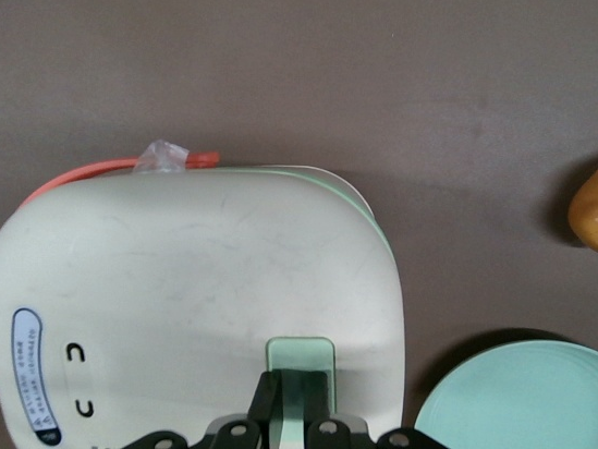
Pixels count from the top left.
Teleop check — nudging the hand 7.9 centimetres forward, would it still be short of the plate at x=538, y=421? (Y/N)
Y.

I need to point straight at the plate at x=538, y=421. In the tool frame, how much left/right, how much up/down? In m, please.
Shift 0.19 metres right and 0.12 metres down.

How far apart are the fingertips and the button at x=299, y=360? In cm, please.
1 centimetre.

